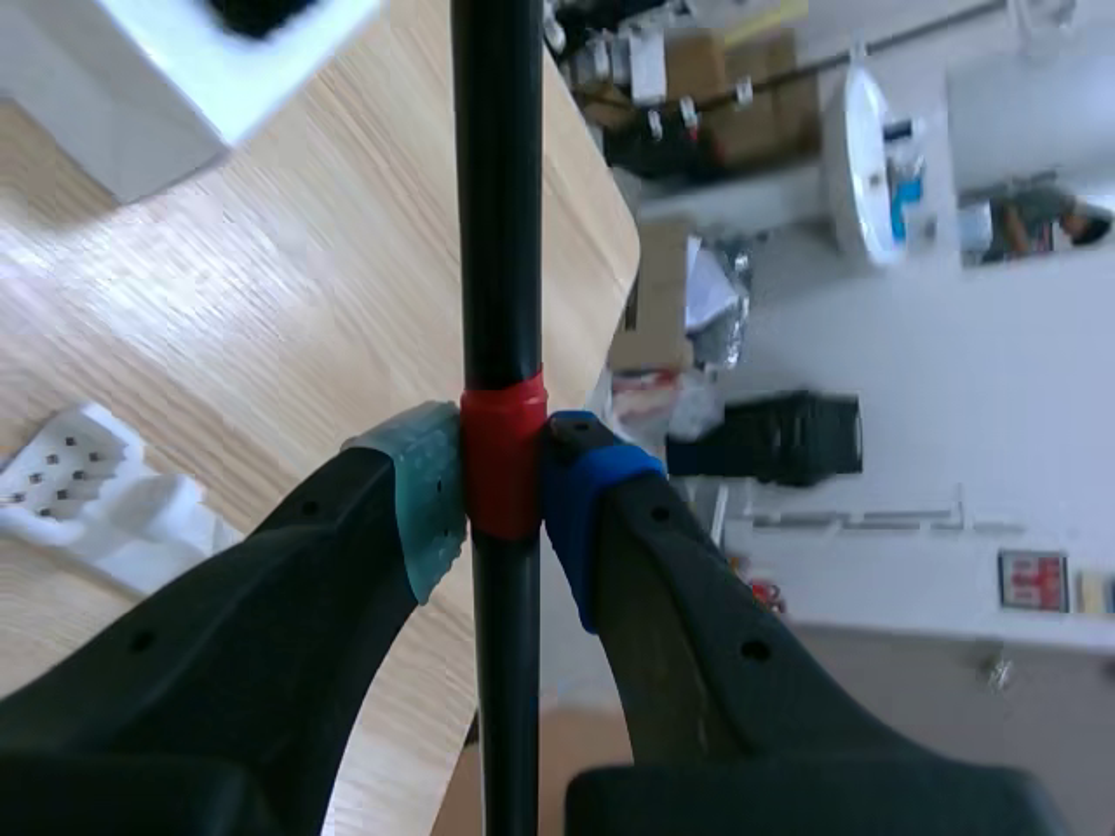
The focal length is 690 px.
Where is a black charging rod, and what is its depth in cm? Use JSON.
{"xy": [497, 173], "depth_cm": 9.0}
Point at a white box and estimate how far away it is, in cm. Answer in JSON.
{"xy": [192, 72], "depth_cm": 21.5}
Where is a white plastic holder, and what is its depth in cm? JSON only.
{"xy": [86, 478], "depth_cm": 23.5}
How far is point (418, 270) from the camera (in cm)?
40.7
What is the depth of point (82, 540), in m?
0.227
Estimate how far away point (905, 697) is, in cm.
259.4
